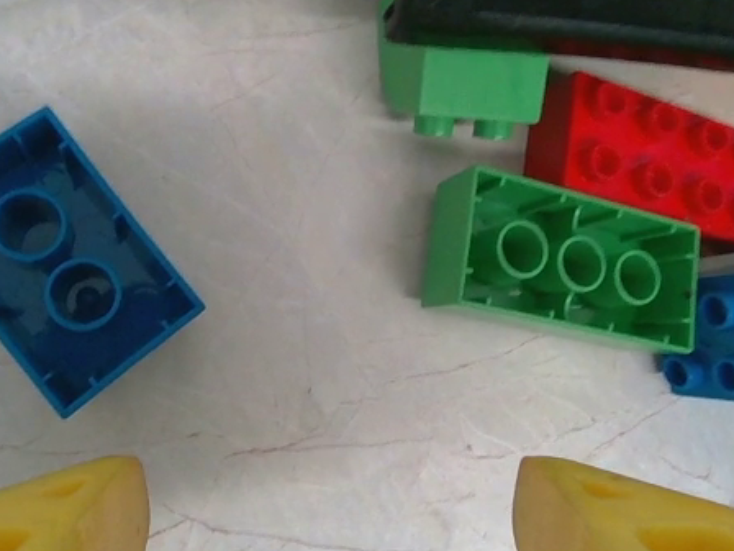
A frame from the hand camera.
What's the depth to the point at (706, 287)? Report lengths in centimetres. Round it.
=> It's about 16 centimetres away.
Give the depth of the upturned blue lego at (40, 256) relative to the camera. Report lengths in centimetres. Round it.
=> Looks like 11 centimetres.
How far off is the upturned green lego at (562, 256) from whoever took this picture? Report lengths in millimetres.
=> Maybe 158 millimetres.
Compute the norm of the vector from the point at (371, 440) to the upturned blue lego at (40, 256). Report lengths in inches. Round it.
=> I get 3 inches.
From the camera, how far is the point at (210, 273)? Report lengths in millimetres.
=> Looks like 143 millimetres.
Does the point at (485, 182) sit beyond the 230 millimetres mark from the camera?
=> No
